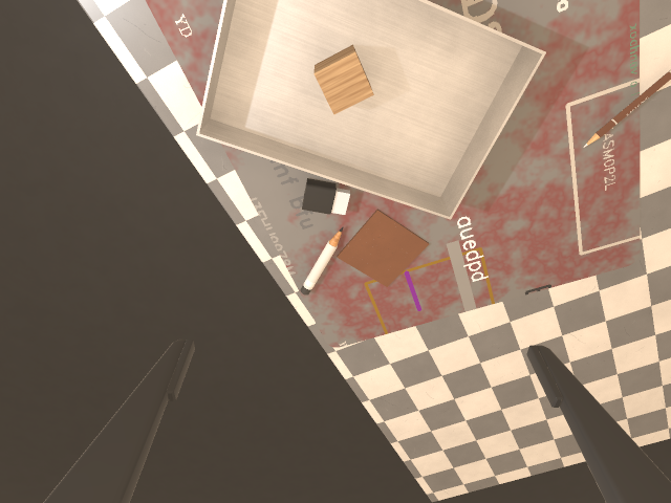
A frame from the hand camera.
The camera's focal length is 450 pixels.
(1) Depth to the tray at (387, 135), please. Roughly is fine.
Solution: 42 cm or so.
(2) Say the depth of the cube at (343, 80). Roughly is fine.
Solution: About 35 cm from the camera.
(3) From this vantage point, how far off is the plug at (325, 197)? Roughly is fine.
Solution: The camera is 43 cm from the plug at (325, 197).
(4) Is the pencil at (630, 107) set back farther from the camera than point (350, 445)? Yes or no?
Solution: no
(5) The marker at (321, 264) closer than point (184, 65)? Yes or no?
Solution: no
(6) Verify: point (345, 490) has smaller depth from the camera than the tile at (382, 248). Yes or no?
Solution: no
